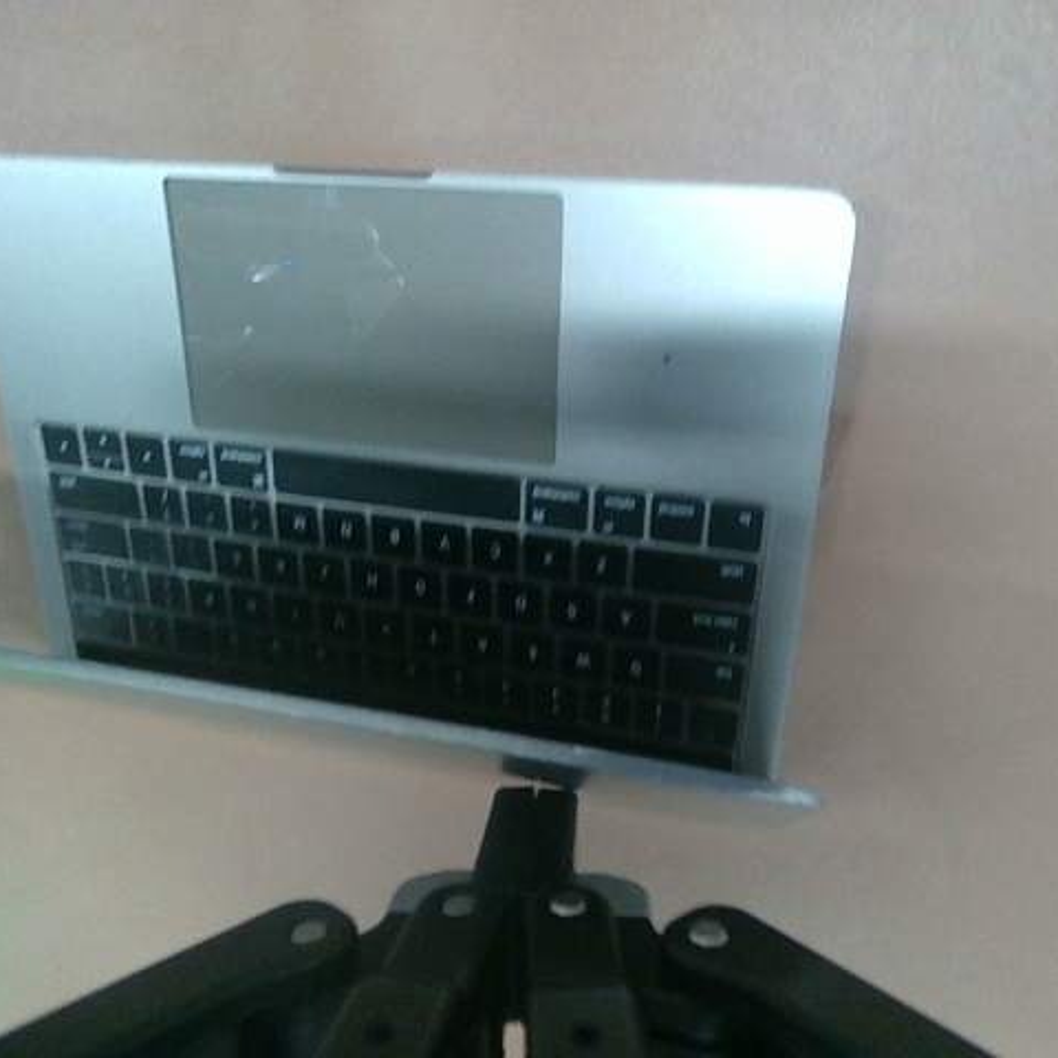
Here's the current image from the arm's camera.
the laptop located at (441, 457) physical width ... 198 mm.
estimated depth of the laptop located at (441, 457) ... 284 mm.
